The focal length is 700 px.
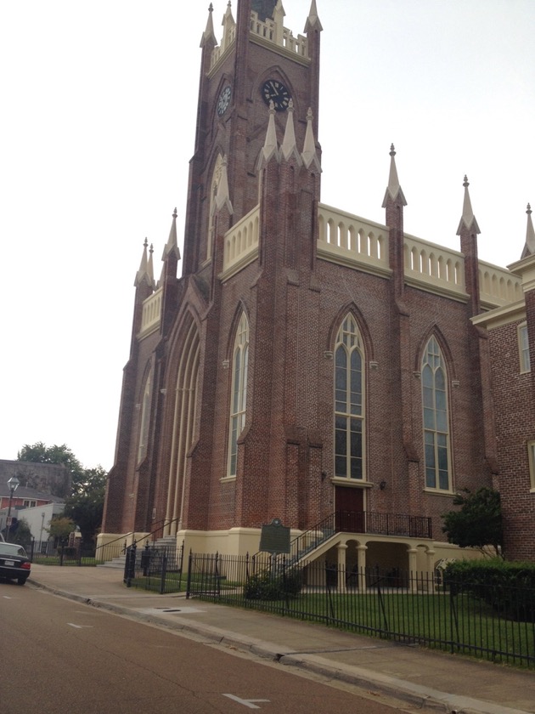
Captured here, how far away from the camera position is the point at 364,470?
2748 centimetres

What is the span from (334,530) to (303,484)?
213 centimetres

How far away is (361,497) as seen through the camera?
27.1 m

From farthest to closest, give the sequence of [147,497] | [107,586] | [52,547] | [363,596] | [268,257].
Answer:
1. [52,547]
2. [147,497]
3. [268,257]
4. [107,586]
5. [363,596]

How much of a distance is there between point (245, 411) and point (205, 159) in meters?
19.1

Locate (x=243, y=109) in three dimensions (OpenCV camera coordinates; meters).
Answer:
(-1.29, -13.15, 37.41)

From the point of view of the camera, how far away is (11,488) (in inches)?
1395

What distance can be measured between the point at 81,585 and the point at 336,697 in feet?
52.3

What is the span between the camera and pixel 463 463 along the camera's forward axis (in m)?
30.2

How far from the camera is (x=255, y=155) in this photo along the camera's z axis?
37.4 metres

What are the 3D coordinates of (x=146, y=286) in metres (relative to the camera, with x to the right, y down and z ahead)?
(-7.33, -4.25, 42.66)

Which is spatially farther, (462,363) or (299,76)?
(299,76)

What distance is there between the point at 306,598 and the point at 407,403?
43.0 ft

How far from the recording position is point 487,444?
30.3m

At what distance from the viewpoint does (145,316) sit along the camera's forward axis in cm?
4172

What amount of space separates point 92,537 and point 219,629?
36010mm

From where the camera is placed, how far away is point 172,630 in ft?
45.6

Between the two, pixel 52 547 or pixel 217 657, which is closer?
pixel 217 657

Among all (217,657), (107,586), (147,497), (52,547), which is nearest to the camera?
(217,657)

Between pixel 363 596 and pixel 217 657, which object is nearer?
pixel 217 657

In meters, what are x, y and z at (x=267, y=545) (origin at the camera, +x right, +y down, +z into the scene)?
(0.01, 4.86, 18.19)

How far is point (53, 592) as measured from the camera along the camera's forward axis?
20.6 metres

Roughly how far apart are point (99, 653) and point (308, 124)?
23.8 meters
